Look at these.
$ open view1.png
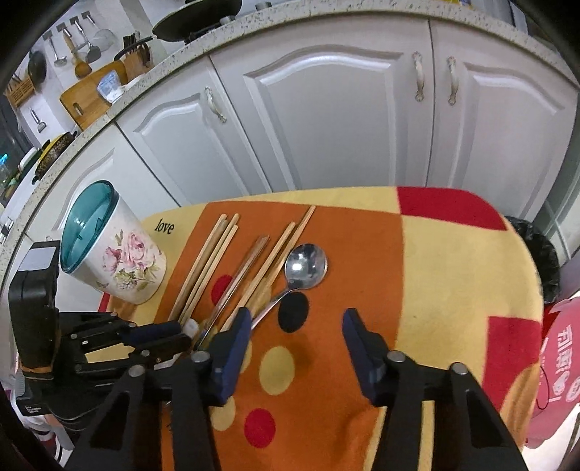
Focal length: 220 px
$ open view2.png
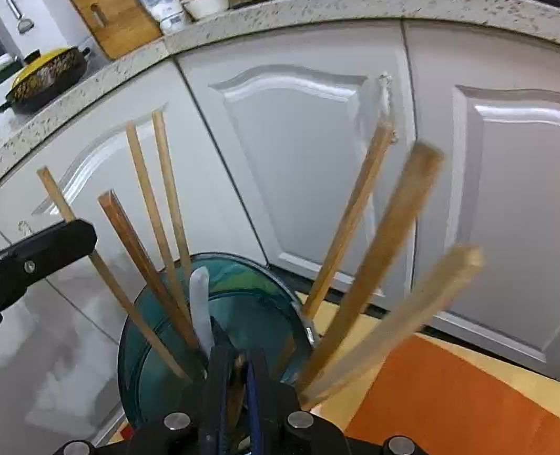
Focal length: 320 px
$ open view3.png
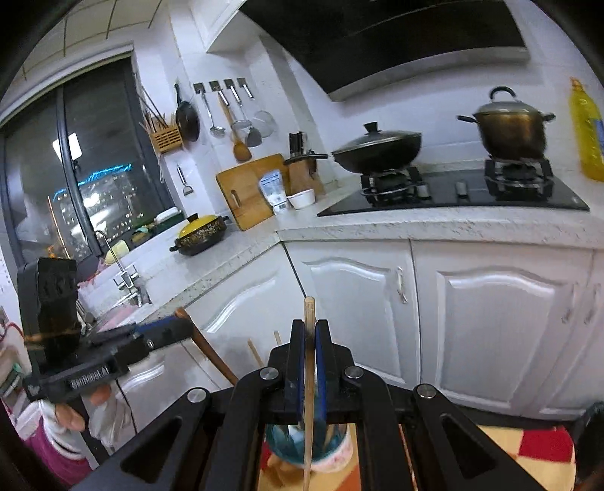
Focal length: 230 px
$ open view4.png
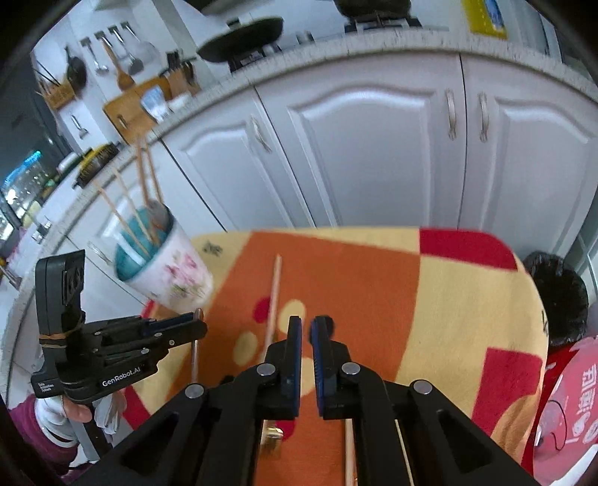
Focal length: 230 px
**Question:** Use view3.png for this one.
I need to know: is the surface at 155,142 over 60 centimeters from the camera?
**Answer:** Yes

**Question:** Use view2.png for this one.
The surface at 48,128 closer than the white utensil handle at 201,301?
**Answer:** No

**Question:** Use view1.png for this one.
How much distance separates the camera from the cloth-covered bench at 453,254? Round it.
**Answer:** Around 17 centimeters

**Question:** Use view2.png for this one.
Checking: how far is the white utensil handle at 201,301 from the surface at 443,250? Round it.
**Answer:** Around 50 centimeters

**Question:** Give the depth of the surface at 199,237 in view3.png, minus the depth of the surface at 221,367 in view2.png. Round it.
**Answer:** 80 centimeters

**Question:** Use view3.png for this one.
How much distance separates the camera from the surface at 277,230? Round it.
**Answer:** Around 76 centimeters

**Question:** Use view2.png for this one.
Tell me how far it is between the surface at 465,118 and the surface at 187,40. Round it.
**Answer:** Around 47 centimeters

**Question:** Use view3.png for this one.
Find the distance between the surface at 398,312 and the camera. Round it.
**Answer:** Around 61 centimeters

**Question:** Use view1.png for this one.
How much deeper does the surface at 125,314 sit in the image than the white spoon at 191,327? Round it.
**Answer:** Around 6 centimeters

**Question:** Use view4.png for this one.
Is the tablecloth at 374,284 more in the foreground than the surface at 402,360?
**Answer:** No

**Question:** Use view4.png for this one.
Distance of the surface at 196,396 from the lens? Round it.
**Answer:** Around 6 centimeters

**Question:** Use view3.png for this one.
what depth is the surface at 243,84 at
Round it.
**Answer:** Around 91 centimeters

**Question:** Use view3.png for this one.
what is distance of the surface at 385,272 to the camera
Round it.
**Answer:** Around 58 centimeters

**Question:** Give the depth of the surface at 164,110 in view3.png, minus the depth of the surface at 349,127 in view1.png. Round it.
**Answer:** 42 centimeters

